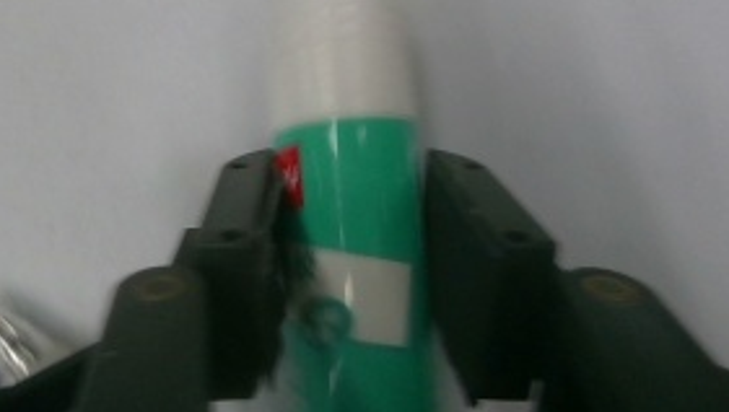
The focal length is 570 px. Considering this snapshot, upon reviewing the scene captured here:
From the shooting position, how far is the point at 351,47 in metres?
0.077

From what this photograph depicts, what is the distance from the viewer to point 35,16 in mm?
105

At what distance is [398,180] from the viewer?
0.274 feet

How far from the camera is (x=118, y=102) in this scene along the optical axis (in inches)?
4.21

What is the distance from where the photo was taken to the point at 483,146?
0.386 ft

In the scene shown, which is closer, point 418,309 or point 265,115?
point 418,309

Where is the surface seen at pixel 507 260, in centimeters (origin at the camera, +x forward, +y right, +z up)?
(7.2, 1.7, -0.7)

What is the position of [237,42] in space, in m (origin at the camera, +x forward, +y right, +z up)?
(0.111, -0.026, 0.033)

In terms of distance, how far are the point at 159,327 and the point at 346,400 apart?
0.030 m

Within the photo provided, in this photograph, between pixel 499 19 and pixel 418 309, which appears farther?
pixel 499 19

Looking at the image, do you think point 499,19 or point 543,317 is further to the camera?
point 499,19

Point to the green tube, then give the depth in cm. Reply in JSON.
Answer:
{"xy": [361, 247], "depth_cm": 8.2}

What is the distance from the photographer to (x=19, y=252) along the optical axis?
0.335 ft

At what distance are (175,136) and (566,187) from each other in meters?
0.080

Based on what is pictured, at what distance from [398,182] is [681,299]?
2.84 inches

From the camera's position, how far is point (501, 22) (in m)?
0.120

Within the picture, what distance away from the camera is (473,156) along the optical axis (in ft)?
0.385

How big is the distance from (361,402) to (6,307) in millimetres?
72
